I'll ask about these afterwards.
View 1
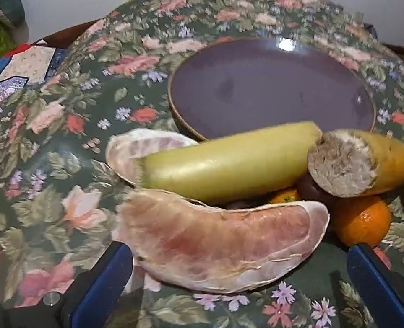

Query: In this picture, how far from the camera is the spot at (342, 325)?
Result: 3.8 inches
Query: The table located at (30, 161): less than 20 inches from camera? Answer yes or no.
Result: yes
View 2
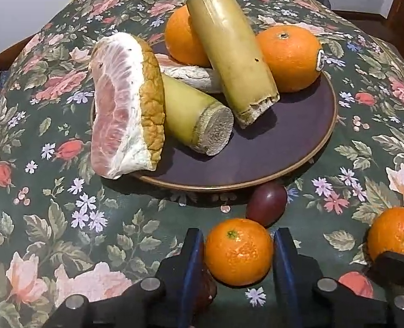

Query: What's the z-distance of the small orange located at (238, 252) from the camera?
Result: 4.3 inches
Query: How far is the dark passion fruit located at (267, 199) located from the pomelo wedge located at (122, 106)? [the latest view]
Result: 3.8 inches
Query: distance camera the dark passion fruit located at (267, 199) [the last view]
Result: 5.2 inches
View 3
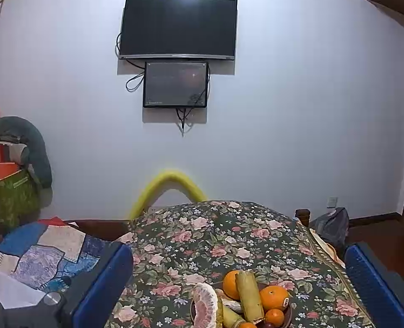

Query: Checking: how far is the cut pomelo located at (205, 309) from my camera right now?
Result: 15.7 inches
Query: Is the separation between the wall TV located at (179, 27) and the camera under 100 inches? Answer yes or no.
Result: yes
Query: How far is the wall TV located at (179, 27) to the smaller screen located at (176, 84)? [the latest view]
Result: 15.0 inches
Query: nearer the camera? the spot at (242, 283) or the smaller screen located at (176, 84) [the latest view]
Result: the spot at (242, 283)
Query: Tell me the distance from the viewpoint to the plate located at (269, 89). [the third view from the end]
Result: 9.4 inches
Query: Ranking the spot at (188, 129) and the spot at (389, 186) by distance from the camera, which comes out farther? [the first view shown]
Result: the spot at (188, 129)
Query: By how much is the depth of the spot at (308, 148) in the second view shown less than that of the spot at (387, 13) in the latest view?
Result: 55.5 inches
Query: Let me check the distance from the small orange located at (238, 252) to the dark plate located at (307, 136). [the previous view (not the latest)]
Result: 3.9 inches
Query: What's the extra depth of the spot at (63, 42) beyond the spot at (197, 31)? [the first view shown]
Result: 15.0 inches
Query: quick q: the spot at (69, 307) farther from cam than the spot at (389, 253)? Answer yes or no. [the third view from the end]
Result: no
